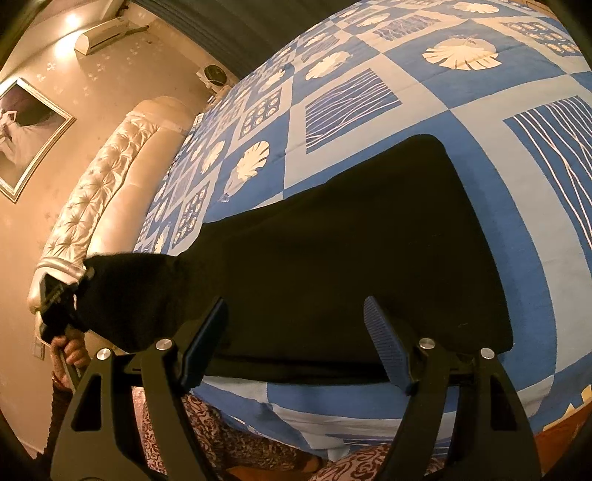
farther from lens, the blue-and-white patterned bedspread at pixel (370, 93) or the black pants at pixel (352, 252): The blue-and-white patterned bedspread
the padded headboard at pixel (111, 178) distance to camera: 1.073 meters
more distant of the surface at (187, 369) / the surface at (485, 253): The surface at (485, 253)
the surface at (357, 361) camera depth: 0.128 meters
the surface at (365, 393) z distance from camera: 0.125 meters
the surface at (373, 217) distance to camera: 0.165 meters
